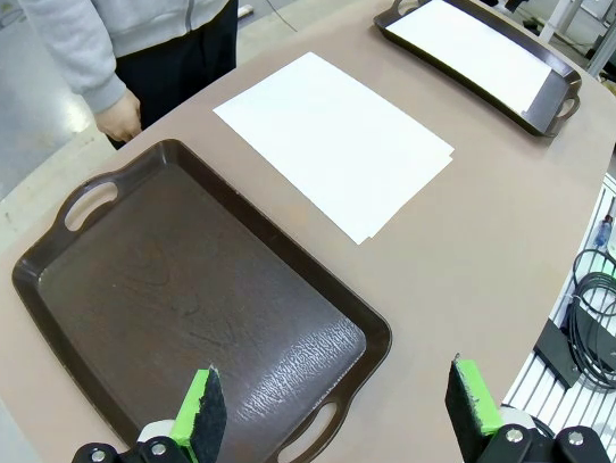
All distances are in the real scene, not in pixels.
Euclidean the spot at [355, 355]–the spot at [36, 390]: 14.9 inches.
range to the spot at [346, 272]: 19.1 inches.
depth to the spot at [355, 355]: 17.1 inches.
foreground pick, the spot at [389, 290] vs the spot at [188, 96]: The spot at [389, 290].
